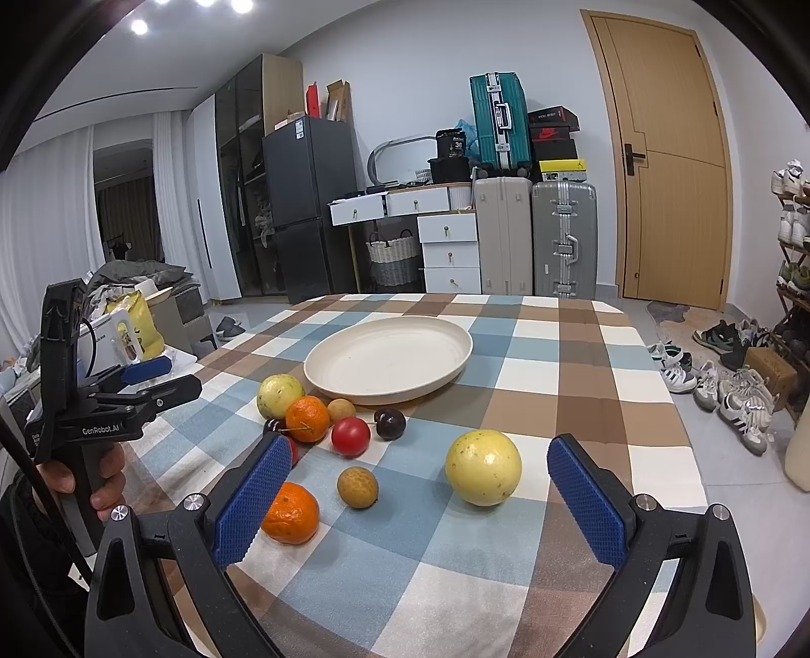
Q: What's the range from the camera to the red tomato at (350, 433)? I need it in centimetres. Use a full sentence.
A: The z-distance from the camera to the red tomato at (350, 433) is 25.1 centimetres.
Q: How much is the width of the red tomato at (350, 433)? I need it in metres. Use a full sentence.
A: To fit around the red tomato at (350, 433), the fingers should spread 0.033 metres.
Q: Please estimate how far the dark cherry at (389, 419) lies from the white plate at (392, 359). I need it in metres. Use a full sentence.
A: The distance from the dark cherry at (389, 419) to the white plate at (392, 359) is 0.150 metres.
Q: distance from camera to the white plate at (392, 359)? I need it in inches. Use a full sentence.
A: The estimated depth of the white plate at (392, 359) from the camera is 16.2 inches.
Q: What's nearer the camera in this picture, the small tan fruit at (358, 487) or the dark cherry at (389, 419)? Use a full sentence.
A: Of the small tan fruit at (358, 487) and the dark cherry at (389, 419), the lower depth value goes to the small tan fruit.
